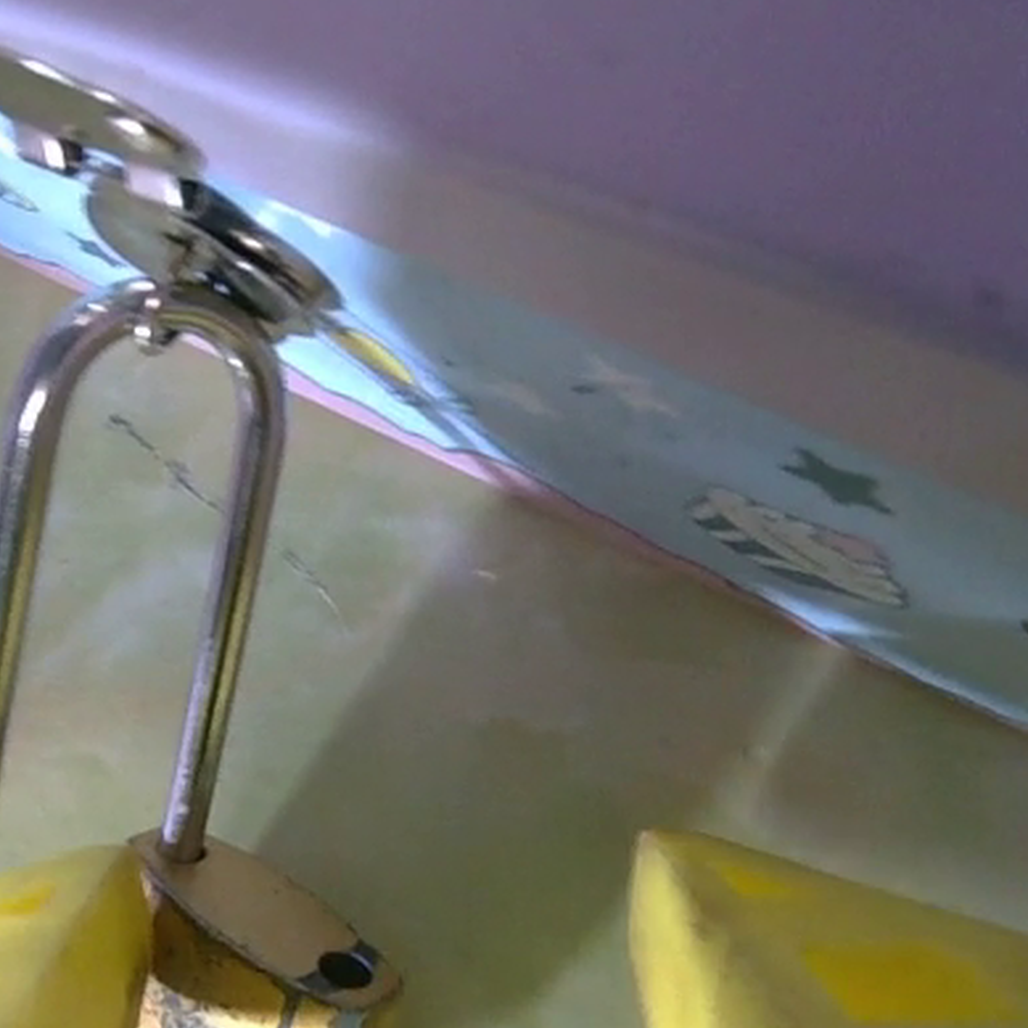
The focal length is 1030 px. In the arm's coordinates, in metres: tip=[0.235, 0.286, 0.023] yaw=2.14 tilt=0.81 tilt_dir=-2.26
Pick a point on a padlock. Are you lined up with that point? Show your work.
Padlock: pixel (244, 1005)
Spot straight below the gripper: (431, 883)
Gap right in the image ~ -0.013 m
Gap up in the image ~ -0.009 m
Image right, in the arm's axes = (cos(yaw), sin(yaw)) = (cos(2.14), sin(2.14)) = (-0.539, 0.842)
Image up, in the arm's axes = (-sin(yaw), cos(yaw)) = (-0.842, -0.539)
Move = gap right * image right + gap up * image up = -0.013 * (-0.539, 0.842) + (-0.009) * (-0.842, -0.539) = (0.015, -0.006) m
Goal = tip + move = (0.235, 0.286) + (0.015, -0.006) = (0.250, 0.280) m
Length of the move = sqrt(0.015**2 + (-0.006)**2) = 0.016 m
Lined up (within 0.02 m)? 0.016 < 0.02, so yes
